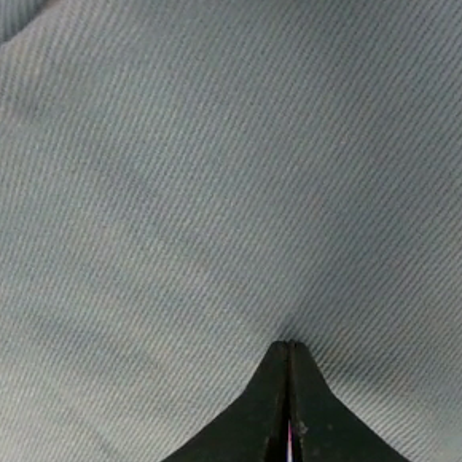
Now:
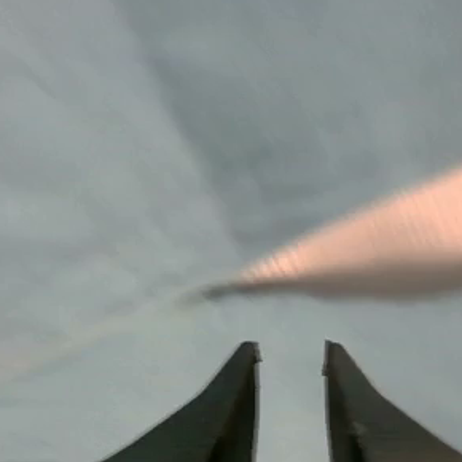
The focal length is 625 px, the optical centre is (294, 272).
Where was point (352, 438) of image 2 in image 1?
on the gripper
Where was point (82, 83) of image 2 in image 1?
out of view
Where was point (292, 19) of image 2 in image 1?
out of view
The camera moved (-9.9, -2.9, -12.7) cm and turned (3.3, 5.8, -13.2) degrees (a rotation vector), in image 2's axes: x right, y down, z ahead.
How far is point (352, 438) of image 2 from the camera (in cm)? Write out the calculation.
Match in image 1: it moves with the camera, so can't triangulate
Depth ≈ 10.5 cm
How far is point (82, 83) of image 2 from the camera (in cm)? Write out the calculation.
Match in image 1: out of view, so can't triangulate
Depth ≈ 25.1 cm
